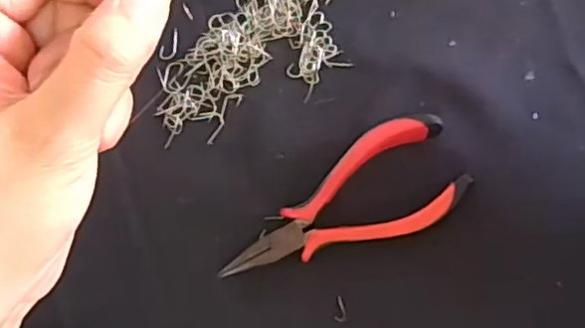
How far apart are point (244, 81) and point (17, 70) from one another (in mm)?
131

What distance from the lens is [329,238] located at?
0.918 feet

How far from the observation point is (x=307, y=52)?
301 millimetres

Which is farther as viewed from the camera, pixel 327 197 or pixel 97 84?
pixel 327 197

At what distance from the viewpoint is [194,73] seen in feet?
0.983

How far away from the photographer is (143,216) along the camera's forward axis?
294 millimetres

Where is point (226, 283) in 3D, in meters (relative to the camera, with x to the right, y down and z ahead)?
(-0.031, 0.057, 0.292)

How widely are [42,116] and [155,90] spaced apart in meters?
0.128

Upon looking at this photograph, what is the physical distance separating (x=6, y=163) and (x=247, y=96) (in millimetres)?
144

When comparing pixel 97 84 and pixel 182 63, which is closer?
pixel 97 84

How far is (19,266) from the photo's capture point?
178 millimetres

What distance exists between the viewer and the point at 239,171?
295 mm

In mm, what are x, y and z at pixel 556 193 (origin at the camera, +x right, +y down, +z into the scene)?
(125, 14, 292)

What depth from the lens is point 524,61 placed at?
0.302 meters

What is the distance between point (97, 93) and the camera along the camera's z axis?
171mm

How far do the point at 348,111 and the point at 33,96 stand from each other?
0.526ft

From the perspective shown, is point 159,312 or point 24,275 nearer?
point 24,275

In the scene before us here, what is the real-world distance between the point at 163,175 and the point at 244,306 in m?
0.073

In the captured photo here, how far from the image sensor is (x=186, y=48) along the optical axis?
30.4cm

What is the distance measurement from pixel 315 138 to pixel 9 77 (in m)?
0.150

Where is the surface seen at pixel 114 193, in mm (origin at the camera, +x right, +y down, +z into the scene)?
(-84, 14, 292)
